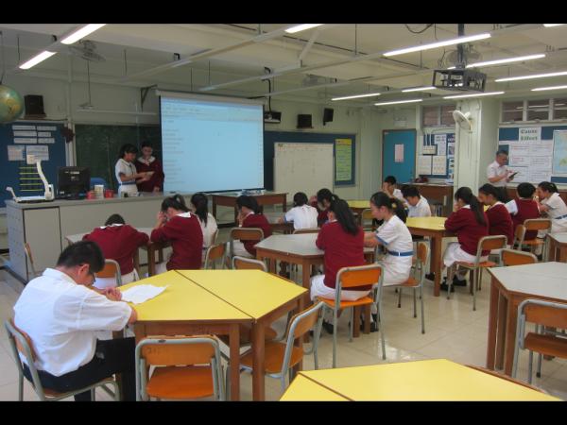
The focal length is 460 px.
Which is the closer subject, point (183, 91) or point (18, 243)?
point (18, 243)

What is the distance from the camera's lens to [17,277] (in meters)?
5.51

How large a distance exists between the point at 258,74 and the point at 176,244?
6140 millimetres

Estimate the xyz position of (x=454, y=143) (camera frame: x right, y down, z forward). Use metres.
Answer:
(4.06, -1.65, 10.95)

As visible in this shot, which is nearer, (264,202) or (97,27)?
(97,27)

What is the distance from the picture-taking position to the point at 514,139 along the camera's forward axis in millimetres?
10188

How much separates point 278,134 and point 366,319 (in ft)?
22.0

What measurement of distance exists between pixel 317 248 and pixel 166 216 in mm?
1537

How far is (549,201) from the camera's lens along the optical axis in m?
6.16

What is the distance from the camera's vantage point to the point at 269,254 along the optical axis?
405 cm

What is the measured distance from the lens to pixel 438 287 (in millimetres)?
5145

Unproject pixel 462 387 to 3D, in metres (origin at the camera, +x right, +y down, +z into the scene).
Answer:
(0.67, 0.65, 1.72)

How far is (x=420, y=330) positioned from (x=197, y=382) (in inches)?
99.0

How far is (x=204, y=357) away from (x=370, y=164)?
10902mm

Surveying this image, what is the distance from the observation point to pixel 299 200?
220 inches

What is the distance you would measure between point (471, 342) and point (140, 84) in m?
6.82

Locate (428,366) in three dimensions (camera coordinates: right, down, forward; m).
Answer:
(0.59, 0.63, 1.88)

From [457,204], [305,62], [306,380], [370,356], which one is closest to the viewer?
[306,380]

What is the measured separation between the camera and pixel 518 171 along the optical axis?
1014 centimetres

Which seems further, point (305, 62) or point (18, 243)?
point (305, 62)

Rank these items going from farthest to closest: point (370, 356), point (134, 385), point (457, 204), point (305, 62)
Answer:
1. point (305, 62)
2. point (457, 204)
3. point (370, 356)
4. point (134, 385)

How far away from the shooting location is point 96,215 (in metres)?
5.80

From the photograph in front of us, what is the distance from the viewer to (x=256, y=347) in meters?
2.36
